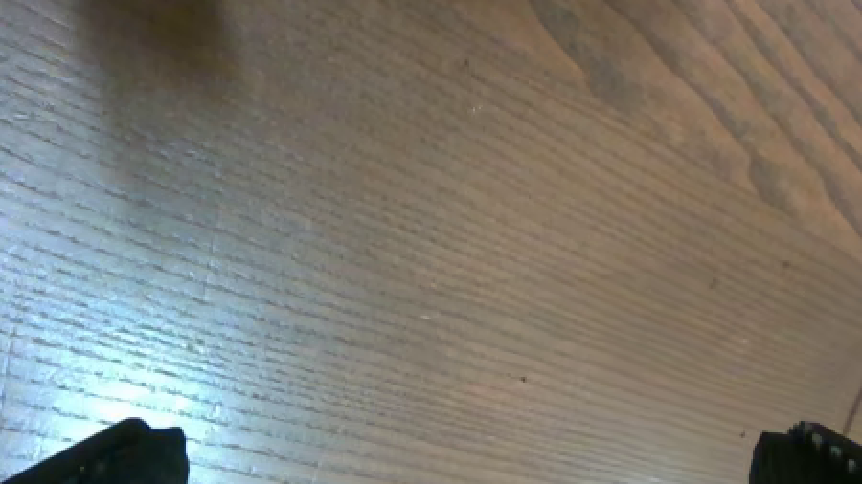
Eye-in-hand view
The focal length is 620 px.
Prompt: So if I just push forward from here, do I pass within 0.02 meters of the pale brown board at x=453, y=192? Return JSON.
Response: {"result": true}

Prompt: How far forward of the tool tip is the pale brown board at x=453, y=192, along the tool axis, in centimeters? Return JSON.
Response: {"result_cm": 10}

